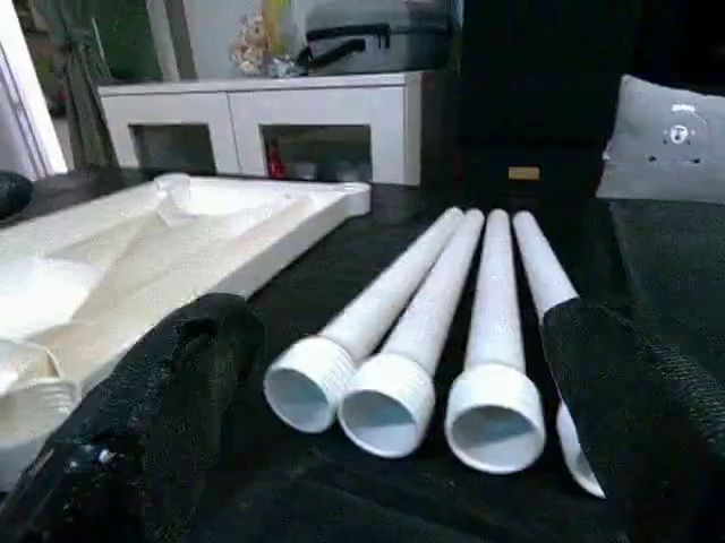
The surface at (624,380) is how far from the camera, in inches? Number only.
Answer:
2.8
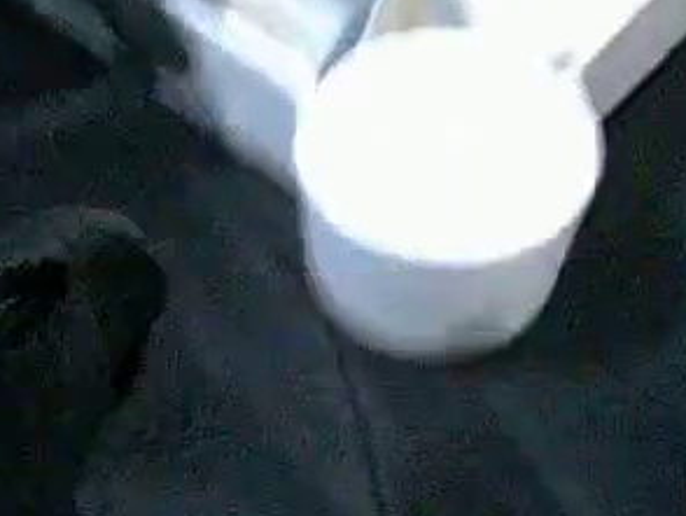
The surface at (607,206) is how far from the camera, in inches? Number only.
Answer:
9.4
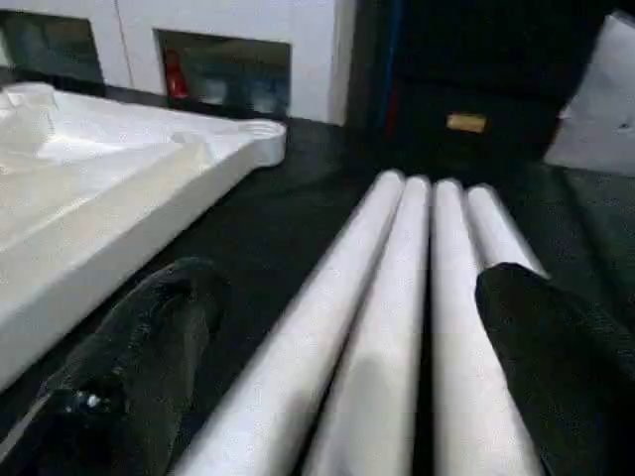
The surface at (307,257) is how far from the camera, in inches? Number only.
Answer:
13.5
